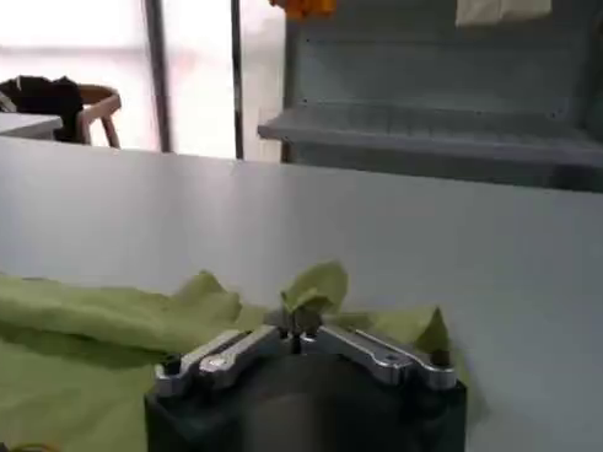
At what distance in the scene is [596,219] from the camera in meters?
0.455

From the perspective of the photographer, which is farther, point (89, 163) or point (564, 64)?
point (564, 64)

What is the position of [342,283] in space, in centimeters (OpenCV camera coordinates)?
(2.6, 3.7, 26.6)

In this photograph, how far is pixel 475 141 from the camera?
1045mm

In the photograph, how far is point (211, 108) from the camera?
1806 millimetres

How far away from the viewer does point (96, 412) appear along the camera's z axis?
0.651 feet

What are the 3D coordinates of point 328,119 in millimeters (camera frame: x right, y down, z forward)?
(79, -315, 1223)

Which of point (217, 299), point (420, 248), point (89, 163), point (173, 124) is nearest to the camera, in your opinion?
point (217, 299)

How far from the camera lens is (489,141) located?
104.4cm

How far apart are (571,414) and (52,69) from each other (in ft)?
7.971

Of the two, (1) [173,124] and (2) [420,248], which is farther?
(1) [173,124]

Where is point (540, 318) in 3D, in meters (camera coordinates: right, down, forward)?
(0.167, 0.065, 0.289)

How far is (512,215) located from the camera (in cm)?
45.6

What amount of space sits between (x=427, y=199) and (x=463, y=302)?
21.6 centimetres

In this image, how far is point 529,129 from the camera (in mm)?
1158

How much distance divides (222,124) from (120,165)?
1.273 metres

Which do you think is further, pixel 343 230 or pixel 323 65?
pixel 323 65

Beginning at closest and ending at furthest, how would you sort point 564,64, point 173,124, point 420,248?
point 420,248
point 564,64
point 173,124

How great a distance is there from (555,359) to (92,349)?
0.934ft

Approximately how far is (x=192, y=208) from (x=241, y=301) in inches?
7.54

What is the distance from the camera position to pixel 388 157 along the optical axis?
141.9 centimetres

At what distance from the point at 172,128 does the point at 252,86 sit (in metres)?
0.501

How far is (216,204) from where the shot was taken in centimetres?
46.5
